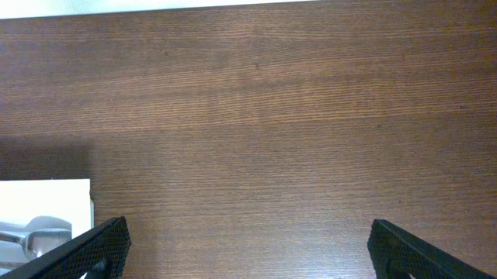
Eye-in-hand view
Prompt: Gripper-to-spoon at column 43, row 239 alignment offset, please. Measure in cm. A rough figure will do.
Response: 23 cm to the left and 15 cm down, then it's aligned.

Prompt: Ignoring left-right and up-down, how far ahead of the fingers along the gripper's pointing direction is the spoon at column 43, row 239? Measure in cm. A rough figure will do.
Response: Estimated 13 cm.

